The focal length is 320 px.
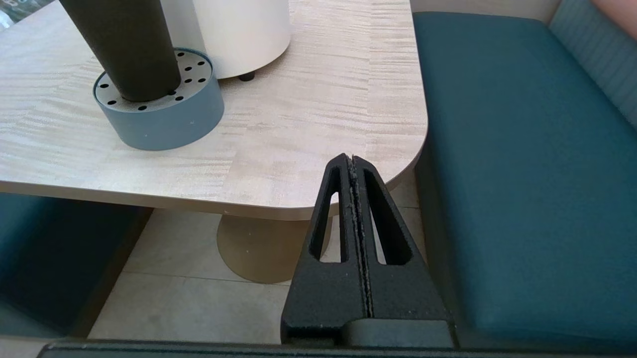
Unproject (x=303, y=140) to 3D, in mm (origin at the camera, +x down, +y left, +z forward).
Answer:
(-44, 17, 343)

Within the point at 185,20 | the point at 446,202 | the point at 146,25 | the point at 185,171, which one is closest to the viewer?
the point at 146,25

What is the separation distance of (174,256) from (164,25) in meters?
1.001

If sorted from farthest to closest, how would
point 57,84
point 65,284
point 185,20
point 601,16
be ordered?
point 601,16 > point 65,284 > point 57,84 > point 185,20

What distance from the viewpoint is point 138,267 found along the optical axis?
3.614 ft

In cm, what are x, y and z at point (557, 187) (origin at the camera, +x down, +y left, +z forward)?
(1.2, -49.8, 66.8)

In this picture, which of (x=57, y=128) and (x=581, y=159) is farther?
(x=581, y=159)

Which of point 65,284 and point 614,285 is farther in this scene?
point 65,284

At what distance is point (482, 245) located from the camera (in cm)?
58.8

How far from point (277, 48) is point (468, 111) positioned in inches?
24.11

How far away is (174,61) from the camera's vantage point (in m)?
0.316

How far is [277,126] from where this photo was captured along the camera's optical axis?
1.175 feet

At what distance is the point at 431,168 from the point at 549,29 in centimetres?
85.4

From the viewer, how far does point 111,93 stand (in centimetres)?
32.0

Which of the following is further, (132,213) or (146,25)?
(132,213)

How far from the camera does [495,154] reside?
0.733 m

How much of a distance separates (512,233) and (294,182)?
0.494 meters

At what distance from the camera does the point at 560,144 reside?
75.1 centimetres

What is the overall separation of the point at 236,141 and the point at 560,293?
564 mm

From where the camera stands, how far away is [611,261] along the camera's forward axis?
1.828ft

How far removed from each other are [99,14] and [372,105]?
272 mm

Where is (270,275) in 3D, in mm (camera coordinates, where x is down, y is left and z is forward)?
(312, 165, 1076)

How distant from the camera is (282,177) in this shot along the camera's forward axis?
31.0cm
